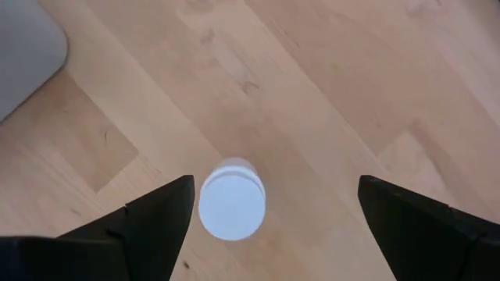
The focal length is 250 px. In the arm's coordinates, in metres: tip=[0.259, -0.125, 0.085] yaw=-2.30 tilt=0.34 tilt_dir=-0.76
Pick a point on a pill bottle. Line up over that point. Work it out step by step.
Pill bottle: pixel (232, 206)
Where the gripper would land: (263, 161)
Error right in the picture: about -0.020 m
Error up in the picture: about -0.017 m
Picture right, in the arm's axes = (cos(yaw), sin(yaw)) = (cos(-2.30), sin(-2.30)) = (-0.666, -0.746)
Picture up, in the arm's axes = (-sin(yaw), cos(yaw)) = (0.746, -0.666)
Move = error right * picture right + error up * picture up = -0.020 * (-0.666, -0.746) + (-0.017) * (0.746, -0.666) = (0.001, 0.026) m
Goal = tip + move = (0.259, -0.125) + (0.001, 0.026) = (0.260, -0.099) m
Distance to move = sqrt(0.001^2 + 0.026^2) = 0.026 m
Already lined up (within 0.02 m)? 0.026 >= 0.02, so no
